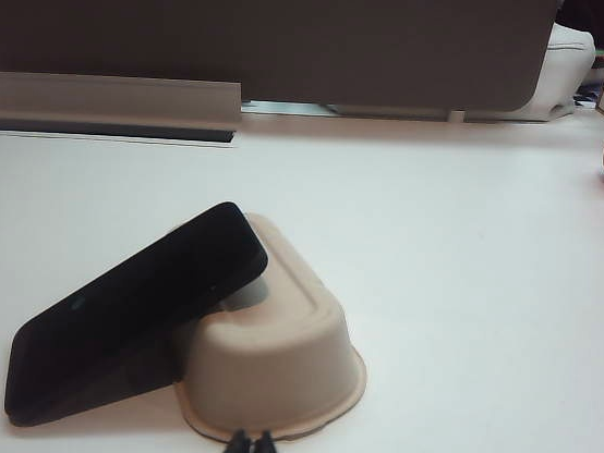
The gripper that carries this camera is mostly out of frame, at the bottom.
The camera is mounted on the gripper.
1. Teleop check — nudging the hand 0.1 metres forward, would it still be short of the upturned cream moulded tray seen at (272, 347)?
Yep
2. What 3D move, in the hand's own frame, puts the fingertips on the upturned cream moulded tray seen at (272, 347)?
Left 0.009 metres, then down 0.091 metres, then forward 0.132 metres
